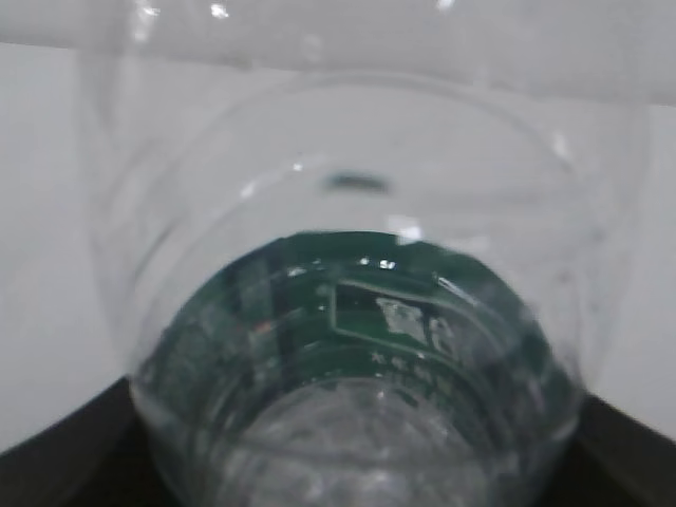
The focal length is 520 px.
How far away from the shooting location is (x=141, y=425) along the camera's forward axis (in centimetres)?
8.3

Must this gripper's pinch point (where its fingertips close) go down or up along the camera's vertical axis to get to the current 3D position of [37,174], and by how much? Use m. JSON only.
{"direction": "up", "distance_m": 0.057}

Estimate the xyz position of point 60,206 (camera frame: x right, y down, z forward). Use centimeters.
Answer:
(-13.5, -1.3, 25.2)

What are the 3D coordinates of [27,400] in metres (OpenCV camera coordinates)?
(-0.100, 0.053, 0.167)

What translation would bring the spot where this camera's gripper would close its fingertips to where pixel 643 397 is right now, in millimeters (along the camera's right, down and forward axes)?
(95, 25, 41)

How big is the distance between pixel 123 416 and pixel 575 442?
0.07m

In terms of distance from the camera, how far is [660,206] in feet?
0.79

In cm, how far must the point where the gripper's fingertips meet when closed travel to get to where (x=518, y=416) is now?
4.4

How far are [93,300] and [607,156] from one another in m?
0.26

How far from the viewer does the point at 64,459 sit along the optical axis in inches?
2.71

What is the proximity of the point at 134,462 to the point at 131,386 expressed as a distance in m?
0.01

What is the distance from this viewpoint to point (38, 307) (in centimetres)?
19.9

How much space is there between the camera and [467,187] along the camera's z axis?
26.4 cm

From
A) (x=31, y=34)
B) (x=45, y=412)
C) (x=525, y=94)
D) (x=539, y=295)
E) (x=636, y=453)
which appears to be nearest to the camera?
(x=636, y=453)

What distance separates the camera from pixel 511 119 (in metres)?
0.32

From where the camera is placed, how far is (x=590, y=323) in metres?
0.19

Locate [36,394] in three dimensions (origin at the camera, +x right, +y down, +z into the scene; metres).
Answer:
(-0.098, 0.052, 0.168)

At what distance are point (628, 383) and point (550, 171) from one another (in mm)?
131

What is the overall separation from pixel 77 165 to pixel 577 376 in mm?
261

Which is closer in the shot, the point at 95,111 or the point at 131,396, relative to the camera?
the point at 131,396

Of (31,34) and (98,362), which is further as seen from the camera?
(31,34)

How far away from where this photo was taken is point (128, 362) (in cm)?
17.9

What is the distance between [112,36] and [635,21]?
38.5cm

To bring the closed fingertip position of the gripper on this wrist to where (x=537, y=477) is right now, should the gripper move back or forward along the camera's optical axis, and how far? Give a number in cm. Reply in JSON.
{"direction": "back", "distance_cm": 3.5}

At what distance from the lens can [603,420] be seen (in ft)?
0.26

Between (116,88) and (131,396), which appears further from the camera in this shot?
(116,88)

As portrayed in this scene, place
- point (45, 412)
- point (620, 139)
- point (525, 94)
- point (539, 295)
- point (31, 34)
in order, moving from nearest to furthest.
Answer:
1. point (45, 412)
2. point (539, 295)
3. point (620, 139)
4. point (525, 94)
5. point (31, 34)
